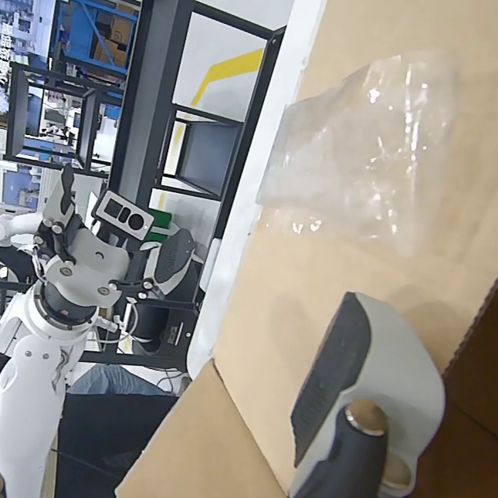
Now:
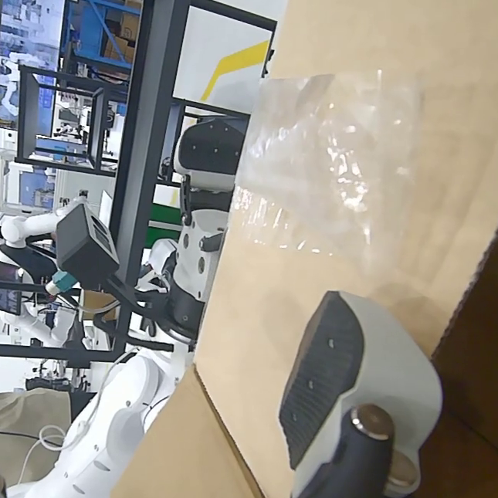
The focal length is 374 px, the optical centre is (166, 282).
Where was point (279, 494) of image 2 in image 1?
hidden
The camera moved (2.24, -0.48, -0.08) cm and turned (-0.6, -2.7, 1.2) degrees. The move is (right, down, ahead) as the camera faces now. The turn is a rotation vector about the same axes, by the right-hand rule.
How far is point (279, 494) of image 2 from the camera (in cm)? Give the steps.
Same point in image 1: hidden, so can't triangulate
Depth by eye ≈ 13.8 cm
